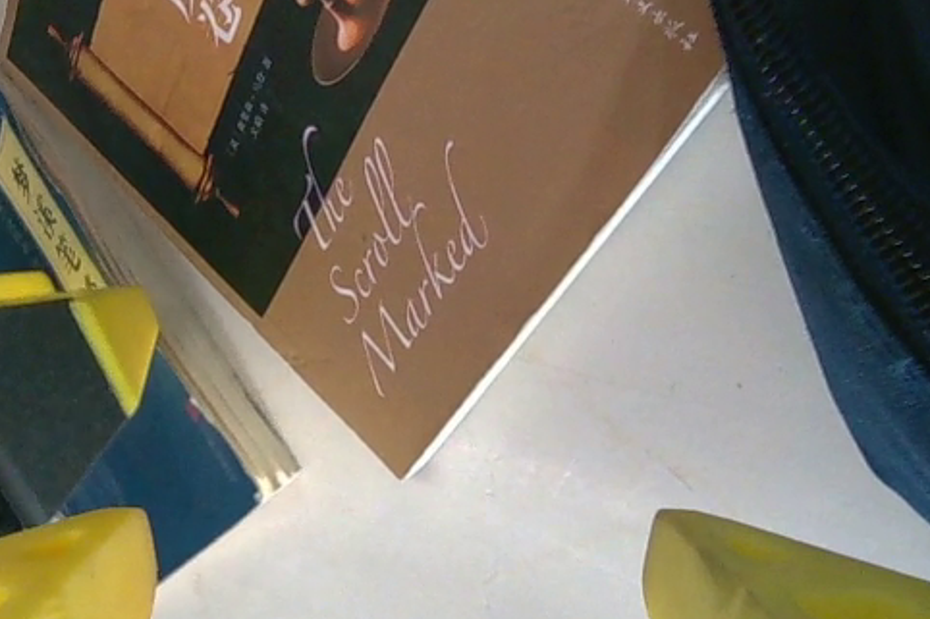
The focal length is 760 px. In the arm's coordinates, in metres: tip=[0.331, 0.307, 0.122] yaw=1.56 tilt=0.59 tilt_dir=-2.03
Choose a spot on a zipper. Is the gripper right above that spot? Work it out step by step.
Zipper: at (919, 276)
Going straight down, the gripper lands at: (626, 339)
Error right in the picture ≈ 0.052 m
Error up in the picture ≈ 0.035 m
Picture right, in the arm's axes = (cos(yaw), sin(yaw)) = (cos(1.56), sin(1.56)) = (0.011, 1.000)
Picture up, in the arm's axes = (-sin(yaw), cos(yaw)) = (-1.000, 0.011)
Move = error right · picture right + error up · picture up = 0.052 · (0.011, 1.000) + 0.035 · (-1.000, 0.011) = (-0.034, 0.052) m
New position = tip + move = (0.331, 0.307) + (-0.034, 0.052) = (0.297, 0.359) m
Distance to move = √((-0.034)² + 0.052²) = 0.062 m
Lined up (within 0.02 m)? 0.062 ≥ 0.02, so no
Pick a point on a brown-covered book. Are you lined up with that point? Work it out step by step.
Brown-covered book: at (386, 70)
Going straight down, the gripper lands at: (626, 339)
Error right in the picture ≈ -0.058 m
Error up in the picture ≈ 0.063 m
Picture right, in the arm's axes = (cos(yaw), sin(yaw)) = (cos(1.56), sin(1.56)) = (0.011, 1.000)
Picture up, in the arm's axes = (-sin(yaw), cos(yaw)) = (-1.000, 0.011)
Move = error right · picture right + error up · picture up = -0.058 · (0.011, 1.000) + 0.063 · (-1.000, 0.011) = (-0.064, -0.057) m
New position = tip + move = (0.331, 0.307) + (-0.064, -0.057) = (0.267, 0.250) m
Distance to move = √((-0.064)² + (-0.057)²) = 0.086 m
Lined up (within 0.02 m)? 0.086 ≥ 0.02, so no
